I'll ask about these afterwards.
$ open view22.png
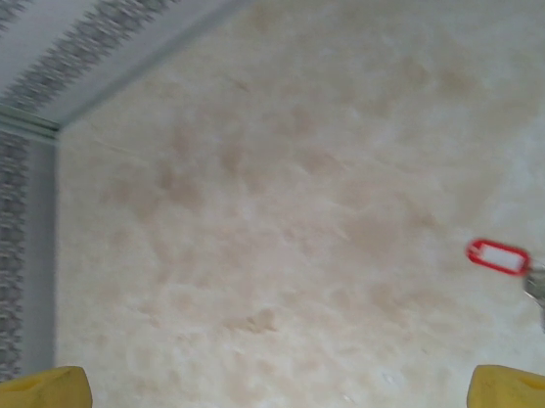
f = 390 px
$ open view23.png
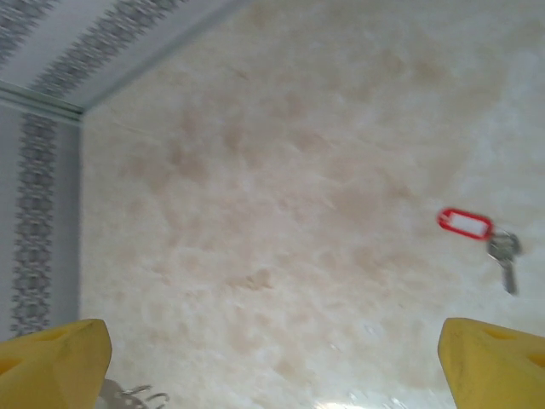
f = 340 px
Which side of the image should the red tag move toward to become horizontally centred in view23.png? left
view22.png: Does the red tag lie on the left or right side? right
